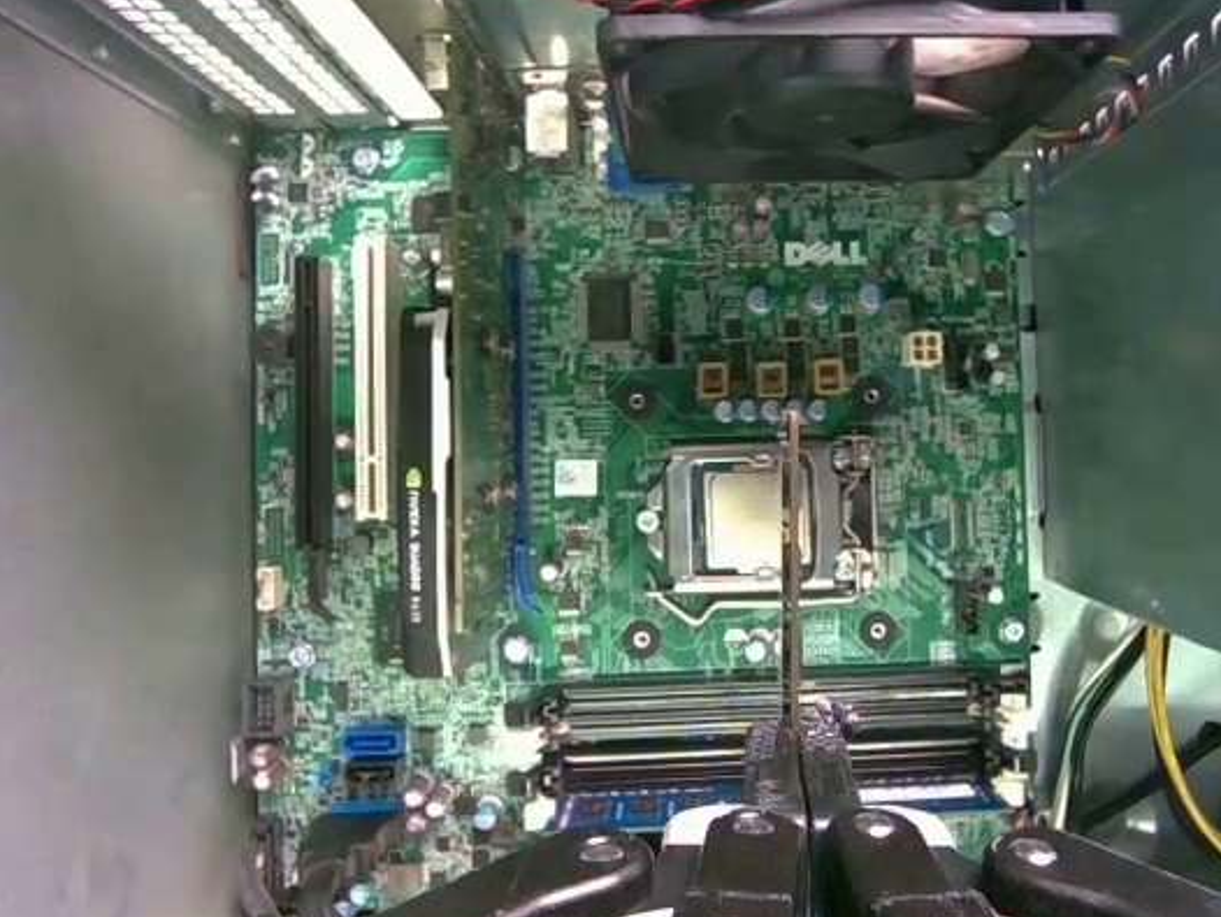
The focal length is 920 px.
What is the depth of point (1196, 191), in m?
0.208
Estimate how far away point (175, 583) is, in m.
0.248
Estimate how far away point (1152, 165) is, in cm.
22.8
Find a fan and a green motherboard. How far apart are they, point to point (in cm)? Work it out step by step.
Fan: at (897, 75), depth ≈ 18.8 cm
Green motherboard: at (604, 342), depth ≈ 29.4 cm
Offset in the image plane ≈ 8.9 cm
Depth offset = 29.4 - 18.8 = 10.6 cm
Straight-line distance = sqrt(offset in the image plane^2 + depth offset^2) = sqrt(8.9^2 + 10.6^2) = 13.8 cm
